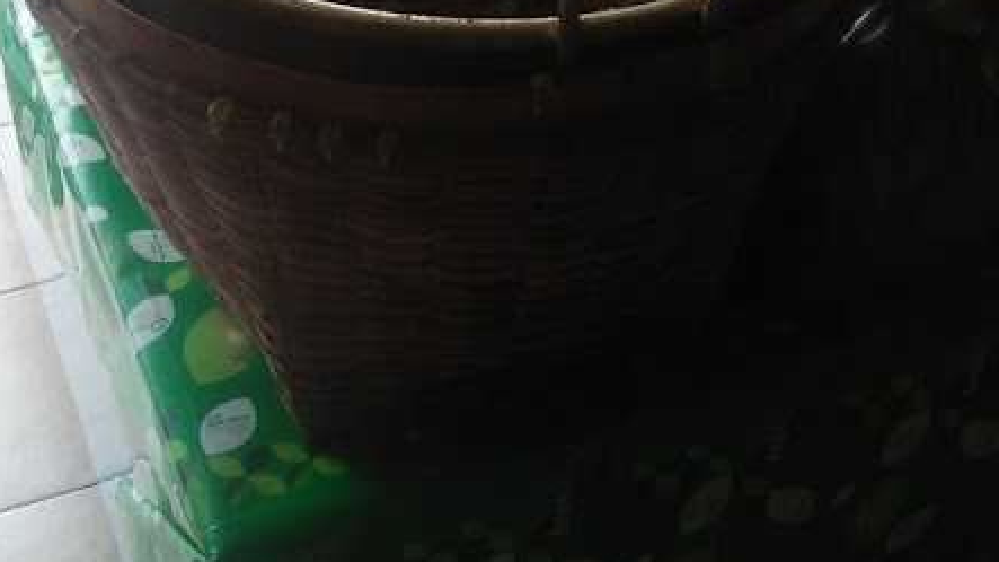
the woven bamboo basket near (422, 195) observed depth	42.8 inches.
